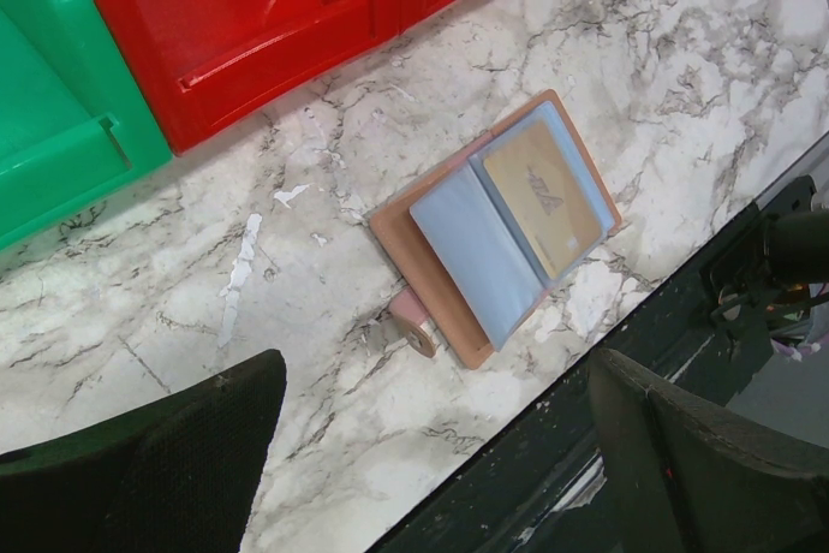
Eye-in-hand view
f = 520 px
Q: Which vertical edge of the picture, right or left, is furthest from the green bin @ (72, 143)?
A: right
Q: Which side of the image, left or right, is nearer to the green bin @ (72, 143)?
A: left
